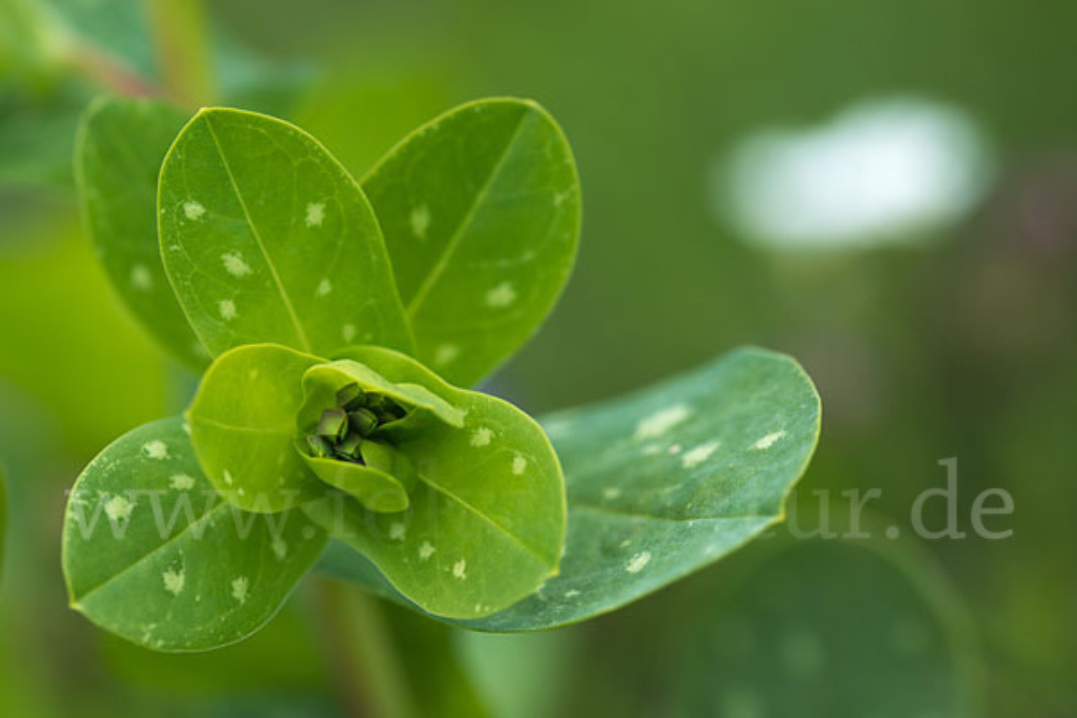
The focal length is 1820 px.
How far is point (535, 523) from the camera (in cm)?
17.2
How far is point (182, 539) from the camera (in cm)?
17.8
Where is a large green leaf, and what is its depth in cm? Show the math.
Position in the image: (661, 485)
Endpoints: (388, 596), (812, 392)
Size in pixels = √((812 − 388)² + (596 − 392)²) = 471 px
Real size ≈ 4.8 cm
Depth = focal length × real size ÷ size in pixels = 1820 × 4.8 ÷ 471 = 18.5 cm
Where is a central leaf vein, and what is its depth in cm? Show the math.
Position in the image: (259, 241)
Endpoints: (205, 117), (309, 350)
Size in pixels = √((309 − 205)² + (350 − 117)²) = 255 px
Real size ≈ 2.7 cm
Depth = focal length × real size ÷ size in pixels = 1820 × 2.7 ÷ 255 = 19.3 cm
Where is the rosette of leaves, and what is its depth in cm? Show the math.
Position in the image: (386, 388)
Endpoints: (117, 291), (779, 501)
Size in pixels = √((779 − 117)² + (501 − 291)²) = 695 px
Real size ≈ 7.1 cm
Depth = focal length × real size ÷ size in pixels = 1820 × 7.1 ÷ 695 = 18.6 cm
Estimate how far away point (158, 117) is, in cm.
20.9
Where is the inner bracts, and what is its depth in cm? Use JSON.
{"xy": [352, 424], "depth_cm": 18.8}
